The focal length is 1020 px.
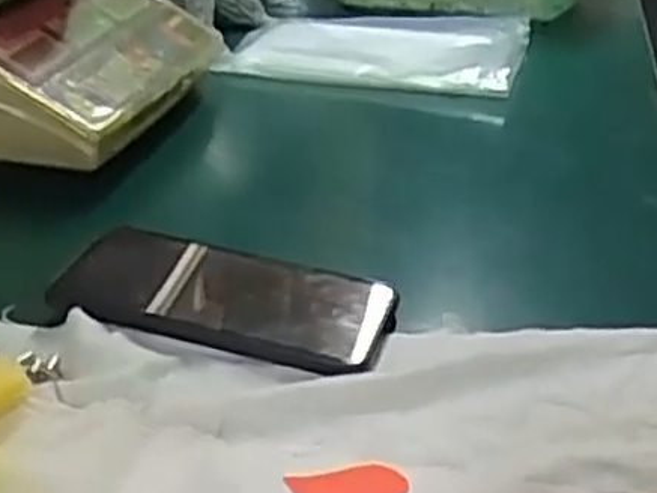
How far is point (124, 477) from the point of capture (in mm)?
384

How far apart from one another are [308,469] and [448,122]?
19.16 inches

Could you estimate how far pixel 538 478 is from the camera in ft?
1.321

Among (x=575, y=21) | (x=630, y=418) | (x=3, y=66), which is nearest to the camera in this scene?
(x=630, y=418)

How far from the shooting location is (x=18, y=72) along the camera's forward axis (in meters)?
0.624

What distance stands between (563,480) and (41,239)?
418mm

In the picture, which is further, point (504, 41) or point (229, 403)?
point (504, 41)

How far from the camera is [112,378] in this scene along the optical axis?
0.442 meters

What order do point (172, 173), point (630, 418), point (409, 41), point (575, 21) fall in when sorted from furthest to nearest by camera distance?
point (575, 21) → point (409, 41) → point (172, 173) → point (630, 418)

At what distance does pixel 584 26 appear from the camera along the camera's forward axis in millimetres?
1087

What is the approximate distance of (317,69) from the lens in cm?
87.1

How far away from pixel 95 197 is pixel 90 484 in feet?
1.203

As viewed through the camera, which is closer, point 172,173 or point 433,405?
point 433,405

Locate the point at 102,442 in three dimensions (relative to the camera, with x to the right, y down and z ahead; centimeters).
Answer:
(-8.9, 7.7, 40.2)

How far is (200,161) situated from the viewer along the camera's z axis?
2.690ft

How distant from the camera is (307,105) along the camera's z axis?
85.7 cm

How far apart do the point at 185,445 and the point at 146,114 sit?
31.7 cm

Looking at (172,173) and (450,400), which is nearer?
(450,400)

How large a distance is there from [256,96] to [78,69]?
226mm

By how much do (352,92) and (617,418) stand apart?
0.467 metres

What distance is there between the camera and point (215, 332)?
1.572ft

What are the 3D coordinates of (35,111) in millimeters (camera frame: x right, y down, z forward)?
(-178, -82, 622)

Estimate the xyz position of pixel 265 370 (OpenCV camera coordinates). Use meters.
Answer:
(-0.029, 0.057, 0.468)
